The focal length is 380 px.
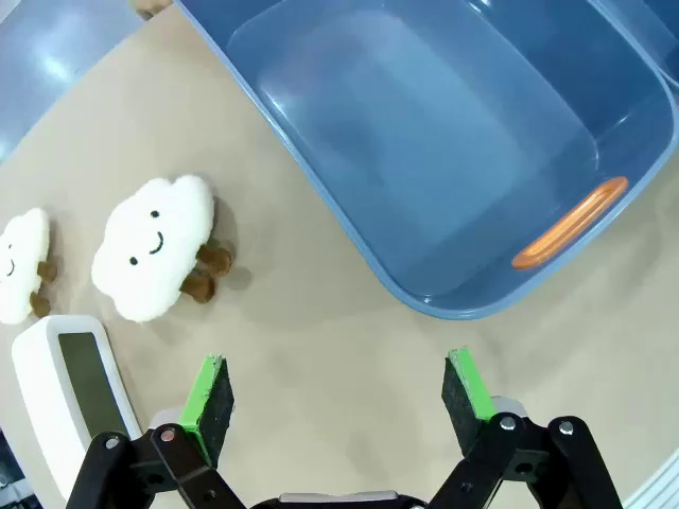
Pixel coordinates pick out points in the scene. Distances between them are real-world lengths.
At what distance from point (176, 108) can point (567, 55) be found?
292 mm

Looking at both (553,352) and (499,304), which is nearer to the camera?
(499,304)

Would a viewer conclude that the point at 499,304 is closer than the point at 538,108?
Yes

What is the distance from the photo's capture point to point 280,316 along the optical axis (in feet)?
0.810

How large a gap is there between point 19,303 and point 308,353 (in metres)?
0.255

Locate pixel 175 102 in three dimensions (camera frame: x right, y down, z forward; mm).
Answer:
(-132, -128, 274)

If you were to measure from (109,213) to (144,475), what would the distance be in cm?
24.6

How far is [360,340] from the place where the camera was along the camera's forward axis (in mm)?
240

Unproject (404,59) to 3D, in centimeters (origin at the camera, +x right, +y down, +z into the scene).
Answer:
(4.7, -14.5, 24.9)

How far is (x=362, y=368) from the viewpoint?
0.238 meters

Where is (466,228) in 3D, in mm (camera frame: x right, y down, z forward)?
(80, -20, 232)

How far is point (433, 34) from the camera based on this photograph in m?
0.249

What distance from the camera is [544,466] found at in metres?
0.086

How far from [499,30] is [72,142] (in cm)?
37.8

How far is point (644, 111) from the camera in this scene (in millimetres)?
163

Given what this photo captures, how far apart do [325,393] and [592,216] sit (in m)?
0.188

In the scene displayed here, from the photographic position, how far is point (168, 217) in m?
0.221

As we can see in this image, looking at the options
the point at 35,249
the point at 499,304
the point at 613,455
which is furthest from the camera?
the point at 35,249

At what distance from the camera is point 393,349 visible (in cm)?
23.7

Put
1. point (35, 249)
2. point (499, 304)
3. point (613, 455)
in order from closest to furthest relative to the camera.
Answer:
1. point (499, 304)
2. point (613, 455)
3. point (35, 249)

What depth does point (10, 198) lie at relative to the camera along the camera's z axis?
11.43 inches

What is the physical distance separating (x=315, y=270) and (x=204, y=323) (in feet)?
0.283

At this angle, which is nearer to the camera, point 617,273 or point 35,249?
point 617,273
